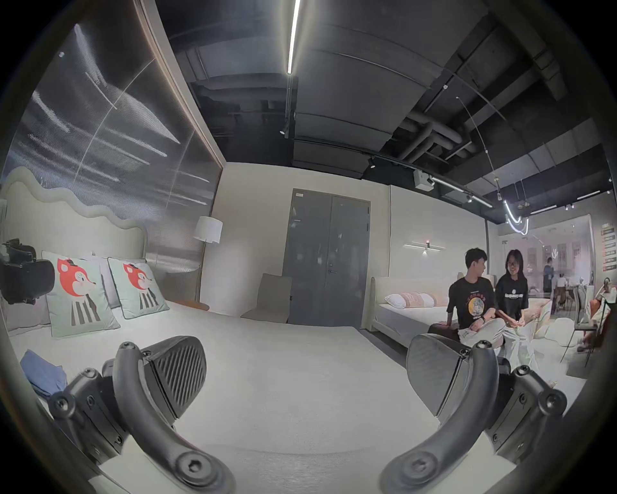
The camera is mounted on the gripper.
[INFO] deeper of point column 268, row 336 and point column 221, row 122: Point column 221, row 122.
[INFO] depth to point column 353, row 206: 10.4 feet.
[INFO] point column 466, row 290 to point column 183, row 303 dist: 9.1 feet.
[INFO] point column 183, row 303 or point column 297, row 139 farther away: Point column 297, row 139.
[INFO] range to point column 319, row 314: 9.5 feet.
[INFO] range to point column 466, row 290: 3.8 feet.
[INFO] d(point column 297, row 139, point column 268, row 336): 8.3 feet.
